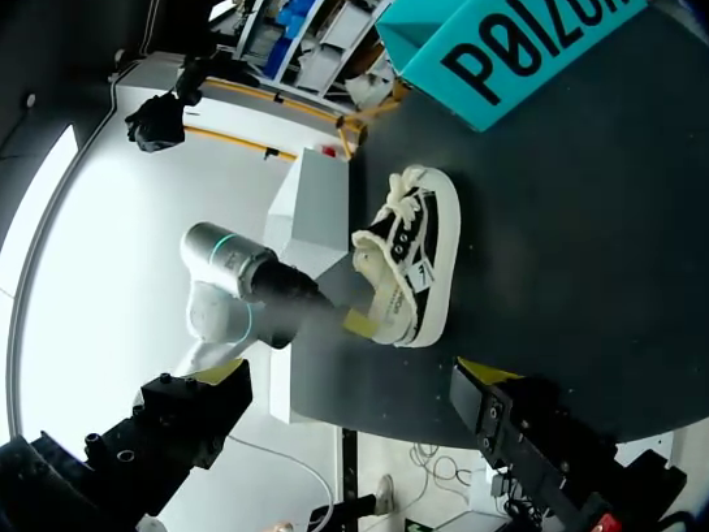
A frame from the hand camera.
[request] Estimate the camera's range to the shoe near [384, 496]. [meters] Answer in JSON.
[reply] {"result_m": 1.209}
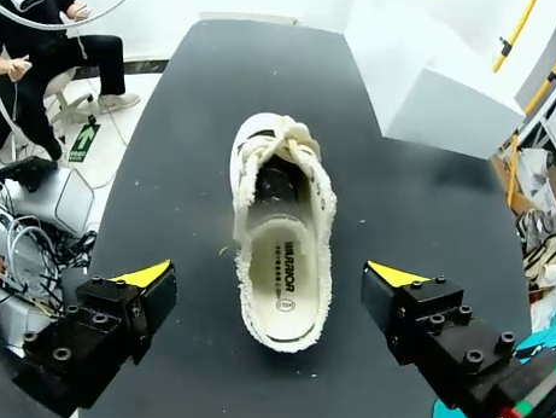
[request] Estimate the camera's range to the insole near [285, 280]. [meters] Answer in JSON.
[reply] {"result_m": 0.221}
